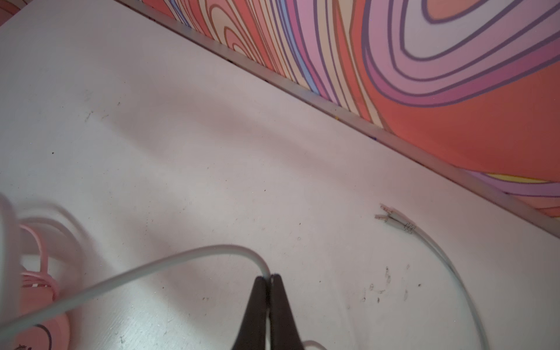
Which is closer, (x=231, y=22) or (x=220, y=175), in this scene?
(x=220, y=175)

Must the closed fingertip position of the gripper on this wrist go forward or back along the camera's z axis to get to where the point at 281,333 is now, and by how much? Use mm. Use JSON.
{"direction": "back", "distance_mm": 34}

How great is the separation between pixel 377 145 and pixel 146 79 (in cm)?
39.9

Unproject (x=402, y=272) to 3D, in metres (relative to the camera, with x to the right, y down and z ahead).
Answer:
(0.168, 0.116, 0.245)

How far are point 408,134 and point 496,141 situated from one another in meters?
0.09

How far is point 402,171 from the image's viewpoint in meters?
0.28

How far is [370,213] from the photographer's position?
268mm

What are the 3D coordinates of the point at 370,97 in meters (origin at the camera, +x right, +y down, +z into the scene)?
(0.154, -0.108, 0.296)

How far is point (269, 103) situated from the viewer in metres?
0.32

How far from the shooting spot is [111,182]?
29.2 cm

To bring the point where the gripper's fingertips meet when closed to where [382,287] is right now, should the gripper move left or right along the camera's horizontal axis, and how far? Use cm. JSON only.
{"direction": "right", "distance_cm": 14.2}

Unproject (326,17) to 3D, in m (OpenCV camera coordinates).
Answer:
(0.072, -0.184, 0.245)

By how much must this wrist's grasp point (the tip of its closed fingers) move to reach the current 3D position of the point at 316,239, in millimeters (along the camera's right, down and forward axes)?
(63, 31, 166)

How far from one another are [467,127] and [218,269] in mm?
362

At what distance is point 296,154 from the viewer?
0.971 feet

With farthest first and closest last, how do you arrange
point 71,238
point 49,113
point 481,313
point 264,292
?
point 49,113 → point 71,238 → point 481,313 → point 264,292

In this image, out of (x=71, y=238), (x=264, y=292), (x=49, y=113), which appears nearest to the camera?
(x=264, y=292)

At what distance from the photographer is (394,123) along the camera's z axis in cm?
30.5

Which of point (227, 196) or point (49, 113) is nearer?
point (227, 196)

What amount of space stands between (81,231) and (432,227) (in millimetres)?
478

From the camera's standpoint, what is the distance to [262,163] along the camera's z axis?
0.29 metres

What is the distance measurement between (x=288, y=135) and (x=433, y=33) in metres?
0.19

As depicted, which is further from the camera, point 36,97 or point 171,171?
point 36,97

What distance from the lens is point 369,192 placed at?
0.28m

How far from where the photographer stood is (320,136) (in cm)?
30.4

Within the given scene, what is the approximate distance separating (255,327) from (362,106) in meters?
0.33

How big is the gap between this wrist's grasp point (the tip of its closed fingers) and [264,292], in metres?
0.02
